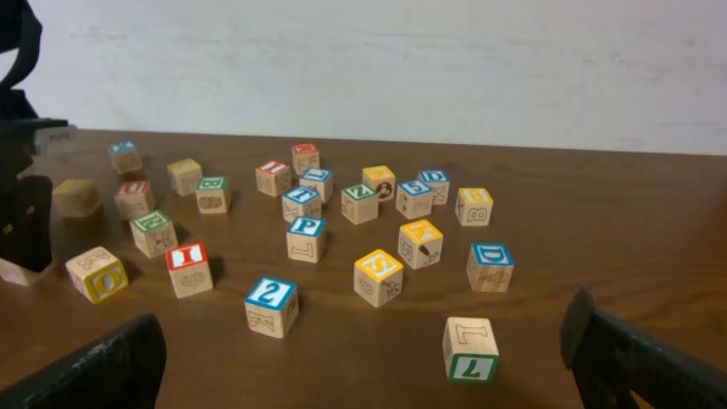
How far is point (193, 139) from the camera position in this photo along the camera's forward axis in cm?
60.7

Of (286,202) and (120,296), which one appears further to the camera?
(286,202)

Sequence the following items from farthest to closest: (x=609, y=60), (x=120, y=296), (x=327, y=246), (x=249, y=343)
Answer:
1. (x=609, y=60)
2. (x=327, y=246)
3. (x=120, y=296)
4. (x=249, y=343)

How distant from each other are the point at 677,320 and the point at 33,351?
48.7 centimetres

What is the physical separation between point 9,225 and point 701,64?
30.86 inches

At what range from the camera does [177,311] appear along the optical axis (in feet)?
1.02

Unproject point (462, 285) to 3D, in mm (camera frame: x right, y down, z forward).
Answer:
(86, 70, 344)

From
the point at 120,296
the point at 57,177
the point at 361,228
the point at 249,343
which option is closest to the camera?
the point at 249,343

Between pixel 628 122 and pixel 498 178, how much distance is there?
23.9 centimetres

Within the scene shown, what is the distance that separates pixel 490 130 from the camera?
59.3 cm

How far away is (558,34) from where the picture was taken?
0.52 m

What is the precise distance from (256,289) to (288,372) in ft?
0.21

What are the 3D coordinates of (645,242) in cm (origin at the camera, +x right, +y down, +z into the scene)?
(28.6, 3.8, 40.2)

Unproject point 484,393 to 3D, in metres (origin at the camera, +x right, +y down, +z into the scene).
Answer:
(0.079, 0.123, 0.258)

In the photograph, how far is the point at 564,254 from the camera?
38.2 centimetres

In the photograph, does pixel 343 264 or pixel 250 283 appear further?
pixel 343 264

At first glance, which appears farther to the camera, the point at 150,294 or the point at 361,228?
the point at 361,228

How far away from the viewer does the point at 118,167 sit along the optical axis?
50.0 cm

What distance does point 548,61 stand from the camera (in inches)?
21.19

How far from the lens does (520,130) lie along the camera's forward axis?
0.59 m

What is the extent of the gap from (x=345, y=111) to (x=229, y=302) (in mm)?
355

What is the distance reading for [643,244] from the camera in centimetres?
39.7

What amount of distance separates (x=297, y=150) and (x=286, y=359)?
0.29 metres
